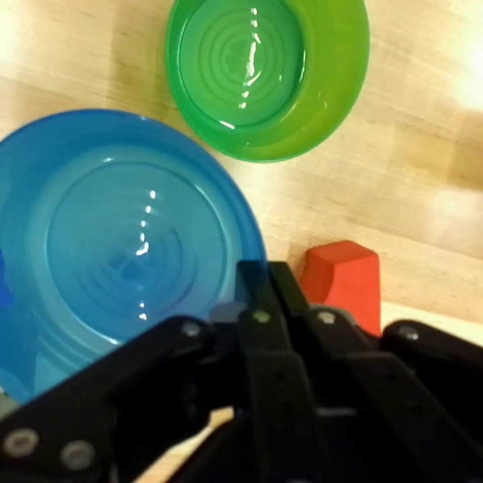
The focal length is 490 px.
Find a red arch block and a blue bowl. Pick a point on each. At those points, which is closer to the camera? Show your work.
Red arch block: at (352, 284), depth ≈ 33.4 cm
Blue bowl: at (131, 228), depth ≈ 19.9 cm
Comparison: 19.9 < 33.4
Closer to the camera: blue bowl
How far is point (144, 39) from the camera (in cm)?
29.7
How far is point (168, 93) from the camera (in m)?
0.309
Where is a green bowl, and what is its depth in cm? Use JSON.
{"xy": [331, 80], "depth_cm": 30.1}
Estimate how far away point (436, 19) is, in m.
0.337
